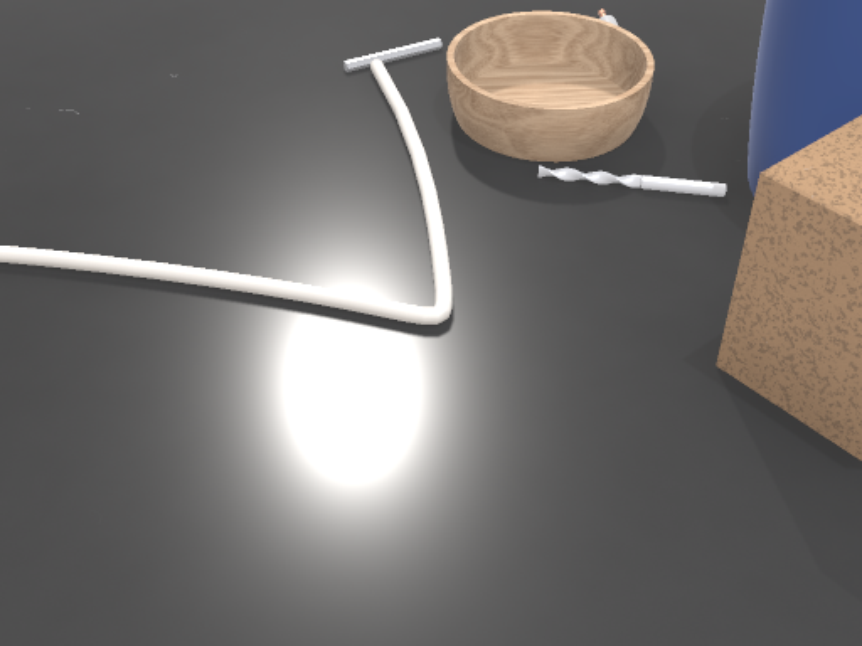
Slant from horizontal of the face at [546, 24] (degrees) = 88
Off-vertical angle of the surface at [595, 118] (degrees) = 2
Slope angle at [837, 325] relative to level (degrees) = 90
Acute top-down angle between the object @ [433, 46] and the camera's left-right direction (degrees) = 29
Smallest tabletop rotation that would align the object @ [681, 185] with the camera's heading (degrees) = 80
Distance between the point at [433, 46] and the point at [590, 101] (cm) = 9.2
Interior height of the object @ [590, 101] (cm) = 2.5
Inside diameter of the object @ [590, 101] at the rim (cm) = 8.7
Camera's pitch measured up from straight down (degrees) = 49
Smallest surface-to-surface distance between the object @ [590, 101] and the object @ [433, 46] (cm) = 3.4
